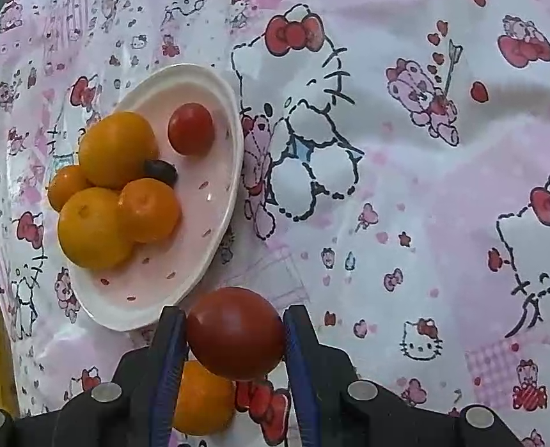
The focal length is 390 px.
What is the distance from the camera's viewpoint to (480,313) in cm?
14.0

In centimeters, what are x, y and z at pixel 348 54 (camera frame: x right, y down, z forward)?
(4.2, -9.2, 19.9)

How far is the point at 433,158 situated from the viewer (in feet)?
0.599

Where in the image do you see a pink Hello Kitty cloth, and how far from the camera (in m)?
(474, 113), 0.169 m

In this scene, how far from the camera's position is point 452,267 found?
0.153 m

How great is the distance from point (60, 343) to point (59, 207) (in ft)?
0.405

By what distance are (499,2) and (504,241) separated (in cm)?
12.3

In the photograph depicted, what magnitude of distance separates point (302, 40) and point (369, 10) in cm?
4.6

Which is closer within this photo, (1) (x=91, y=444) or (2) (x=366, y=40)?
(1) (x=91, y=444)

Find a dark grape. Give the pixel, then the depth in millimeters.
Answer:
(160, 171), 269 millimeters

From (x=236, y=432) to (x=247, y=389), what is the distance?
0.026 m

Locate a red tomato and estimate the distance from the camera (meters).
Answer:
(235, 332), 0.114 meters

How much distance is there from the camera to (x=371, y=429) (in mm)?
67

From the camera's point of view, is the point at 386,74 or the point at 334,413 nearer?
the point at 334,413

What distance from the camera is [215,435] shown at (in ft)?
0.667

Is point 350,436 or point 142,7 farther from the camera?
point 142,7

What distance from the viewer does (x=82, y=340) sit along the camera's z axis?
29.4 cm

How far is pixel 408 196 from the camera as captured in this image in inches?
7.04

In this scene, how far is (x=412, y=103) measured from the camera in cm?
18.9

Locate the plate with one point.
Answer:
(208,240)

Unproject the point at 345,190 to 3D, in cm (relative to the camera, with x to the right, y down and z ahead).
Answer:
(3.5, -1.6, 19.4)
